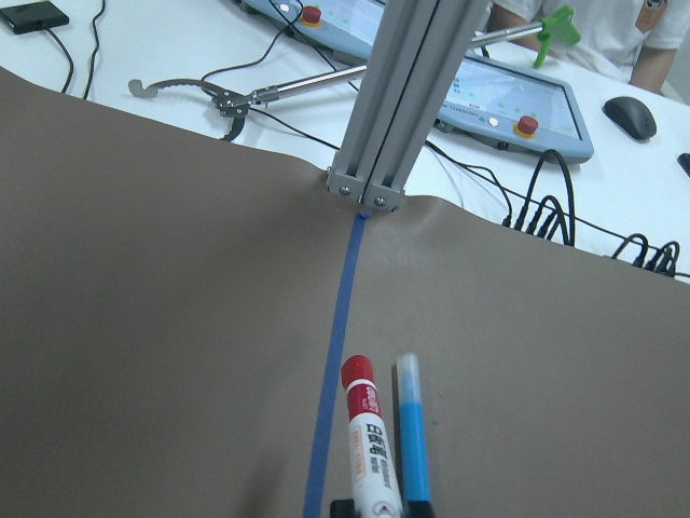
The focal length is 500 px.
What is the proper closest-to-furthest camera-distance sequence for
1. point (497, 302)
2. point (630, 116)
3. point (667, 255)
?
1. point (497, 302)
2. point (667, 255)
3. point (630, 116)

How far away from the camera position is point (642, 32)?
125.9 cm

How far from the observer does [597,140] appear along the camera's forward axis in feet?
2.878

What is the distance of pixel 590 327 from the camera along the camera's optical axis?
43.3 cm

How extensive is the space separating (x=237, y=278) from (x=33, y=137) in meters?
0.208

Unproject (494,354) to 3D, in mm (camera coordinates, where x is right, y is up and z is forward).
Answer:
(115, -72, 386)

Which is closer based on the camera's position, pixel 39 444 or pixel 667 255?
pixel 39 444

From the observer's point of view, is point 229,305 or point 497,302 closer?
point 229,305

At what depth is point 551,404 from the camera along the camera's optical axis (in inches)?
14.61

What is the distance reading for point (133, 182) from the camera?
399 millimetres

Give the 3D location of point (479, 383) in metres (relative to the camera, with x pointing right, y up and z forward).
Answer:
(0.098, -0.089, 0.365)

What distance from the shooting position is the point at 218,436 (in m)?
0.292

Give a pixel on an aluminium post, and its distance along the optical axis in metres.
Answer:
[394,97], 0.372 metres

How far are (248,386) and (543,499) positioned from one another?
203 millimetres

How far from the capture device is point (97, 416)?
282 millimetres

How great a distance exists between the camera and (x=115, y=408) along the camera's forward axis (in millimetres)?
287

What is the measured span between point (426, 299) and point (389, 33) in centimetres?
19.8

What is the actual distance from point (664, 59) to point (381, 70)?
129.4 cm
